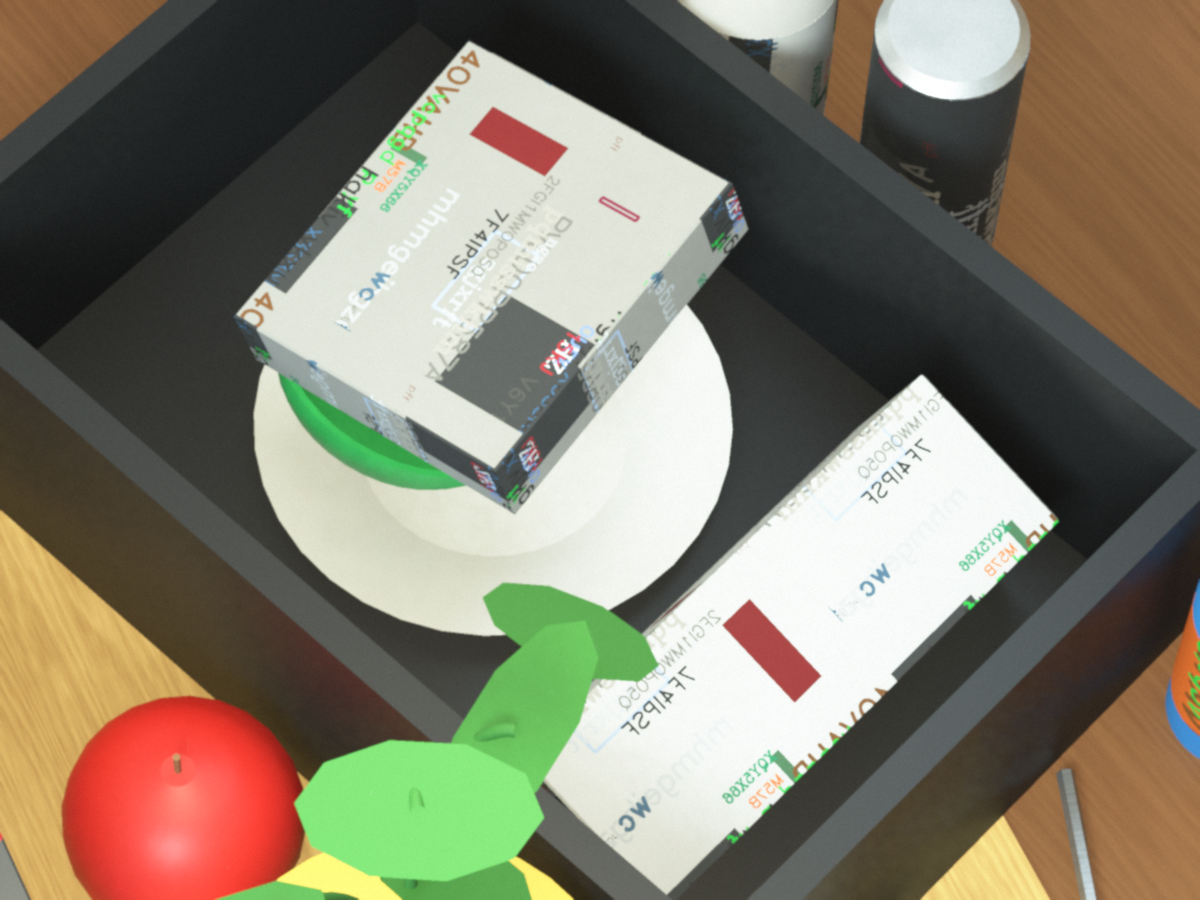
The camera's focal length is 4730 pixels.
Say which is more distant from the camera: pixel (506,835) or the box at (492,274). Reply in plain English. Comparing how far pixel (506,835) and the box at (492,274) are from the camera, the farther is the box at (492,274).
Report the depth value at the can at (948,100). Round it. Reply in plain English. In this image, the depth of the can at (948,100) is roughly 1.6m.
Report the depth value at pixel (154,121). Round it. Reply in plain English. The distance from the camera to pixel (154,121) comes out to 1.6m.
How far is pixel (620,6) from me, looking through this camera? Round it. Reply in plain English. From the viewpoint of this photo, pixel (620,6) is 1.6m away.
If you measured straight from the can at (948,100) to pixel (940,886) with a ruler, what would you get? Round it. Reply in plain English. Between the can at (948,100) and pixel (940,886), the distance is 0.3m.
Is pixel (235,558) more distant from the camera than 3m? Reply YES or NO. NO.
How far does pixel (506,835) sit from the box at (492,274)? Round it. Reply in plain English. The estimated distance from pixel (506,835) to the box at (492,274) is 0.4m.
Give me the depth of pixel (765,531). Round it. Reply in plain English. The camera sees pixel (765,531) at a depth of 1.6m.
